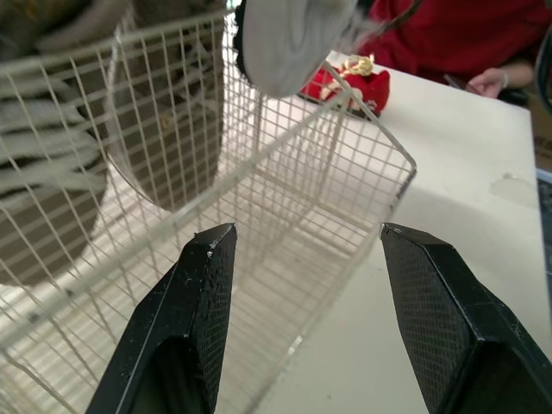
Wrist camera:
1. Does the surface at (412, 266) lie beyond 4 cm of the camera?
yes
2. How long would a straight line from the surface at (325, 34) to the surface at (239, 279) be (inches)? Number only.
7.6
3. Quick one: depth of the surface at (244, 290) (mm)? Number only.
278
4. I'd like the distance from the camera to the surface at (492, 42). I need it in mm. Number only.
808
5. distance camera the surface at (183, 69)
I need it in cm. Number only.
20.7
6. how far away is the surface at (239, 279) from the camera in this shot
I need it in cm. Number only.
28.4
